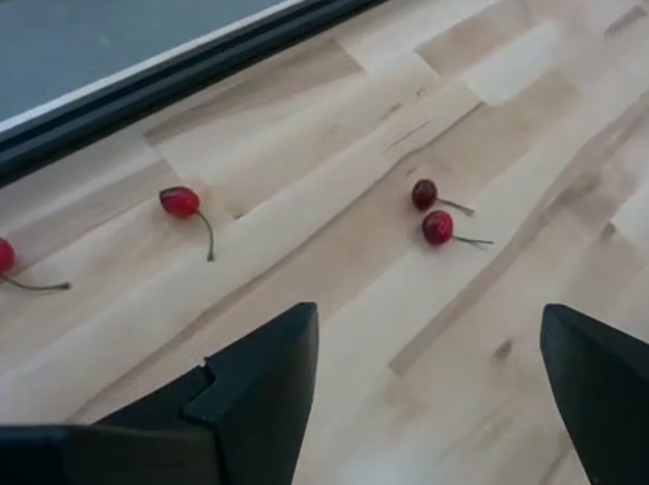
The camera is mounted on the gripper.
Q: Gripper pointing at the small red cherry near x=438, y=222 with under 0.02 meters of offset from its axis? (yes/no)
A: No
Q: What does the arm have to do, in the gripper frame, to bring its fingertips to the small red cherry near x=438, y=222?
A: Right: 0.025 meters, down: 0.052 meters, forward: 0.229 meters
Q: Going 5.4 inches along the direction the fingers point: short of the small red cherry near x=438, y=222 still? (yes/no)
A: Yes
